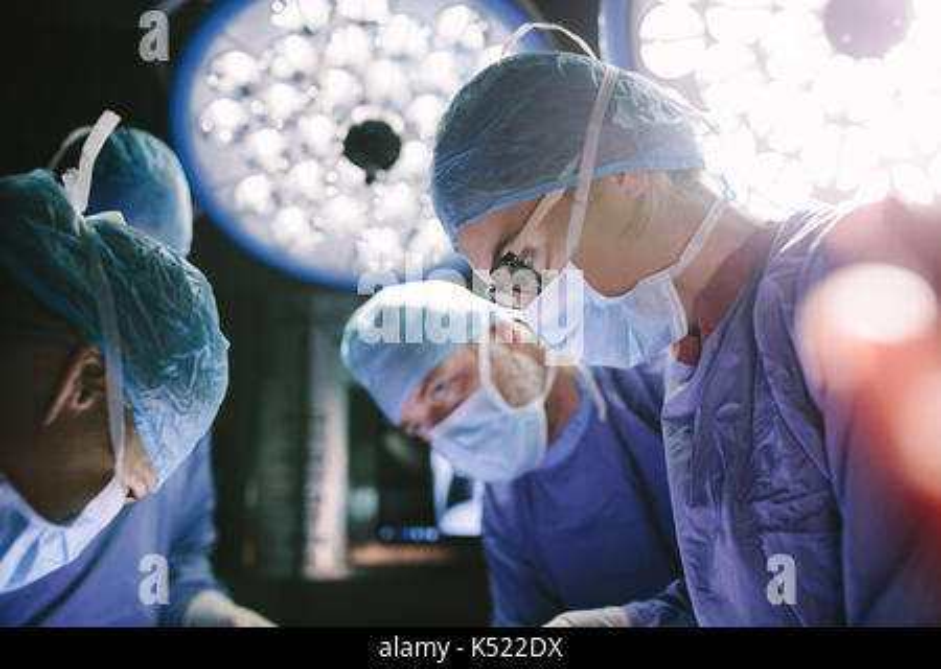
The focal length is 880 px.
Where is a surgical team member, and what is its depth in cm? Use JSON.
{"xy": [528, 448], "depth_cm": 106.7}
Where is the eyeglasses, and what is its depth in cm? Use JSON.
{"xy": [519, 264], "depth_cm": 69.9}
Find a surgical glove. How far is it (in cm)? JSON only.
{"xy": [220, 613], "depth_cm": 96.0}
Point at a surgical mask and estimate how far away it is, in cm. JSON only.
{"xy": [597, 312], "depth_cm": 75.4}
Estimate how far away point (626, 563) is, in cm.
101.5
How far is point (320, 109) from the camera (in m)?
0.871
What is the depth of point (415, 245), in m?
0.912
